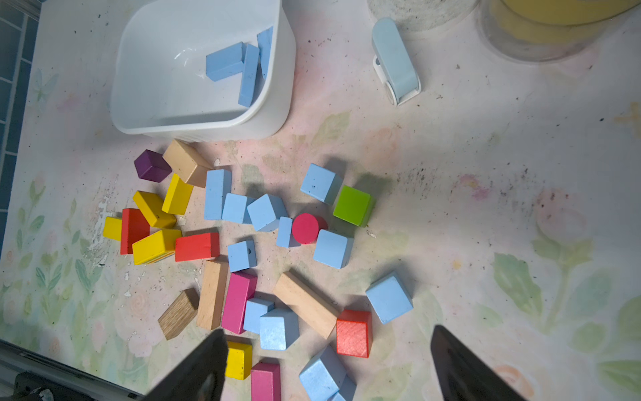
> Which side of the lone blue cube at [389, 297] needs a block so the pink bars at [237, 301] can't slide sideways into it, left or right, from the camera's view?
Left
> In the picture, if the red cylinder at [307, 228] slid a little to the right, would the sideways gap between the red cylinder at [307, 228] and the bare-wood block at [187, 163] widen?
Yes
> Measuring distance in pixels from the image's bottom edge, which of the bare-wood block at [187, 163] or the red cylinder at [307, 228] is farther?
The bare-wood block
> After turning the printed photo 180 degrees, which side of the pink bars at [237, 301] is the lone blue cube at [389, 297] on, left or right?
Left
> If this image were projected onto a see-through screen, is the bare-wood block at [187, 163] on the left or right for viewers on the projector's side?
Left
